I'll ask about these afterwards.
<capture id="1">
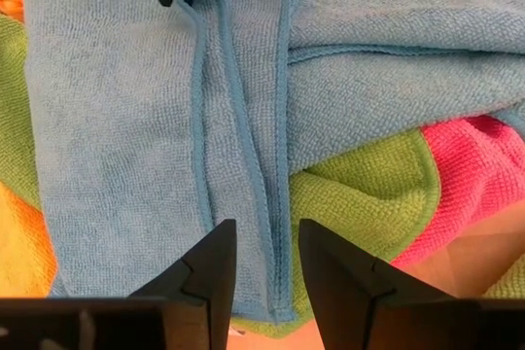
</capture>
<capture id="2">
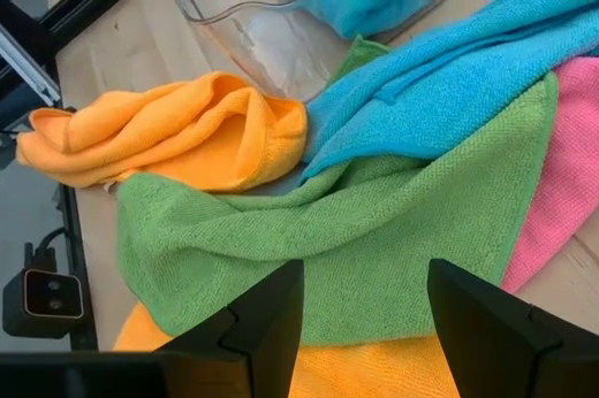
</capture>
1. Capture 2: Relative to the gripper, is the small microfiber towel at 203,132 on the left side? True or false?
true
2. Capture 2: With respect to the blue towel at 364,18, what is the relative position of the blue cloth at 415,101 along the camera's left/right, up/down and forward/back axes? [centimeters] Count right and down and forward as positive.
2.1, 9.6, -9.2
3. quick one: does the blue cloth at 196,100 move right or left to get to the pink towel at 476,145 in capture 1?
right
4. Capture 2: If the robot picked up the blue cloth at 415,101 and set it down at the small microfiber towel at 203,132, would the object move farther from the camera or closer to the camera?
farther
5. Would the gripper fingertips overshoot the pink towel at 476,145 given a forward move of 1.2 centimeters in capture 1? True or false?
false
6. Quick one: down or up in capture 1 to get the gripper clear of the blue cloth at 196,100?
down
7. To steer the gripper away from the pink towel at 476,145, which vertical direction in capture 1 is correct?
down
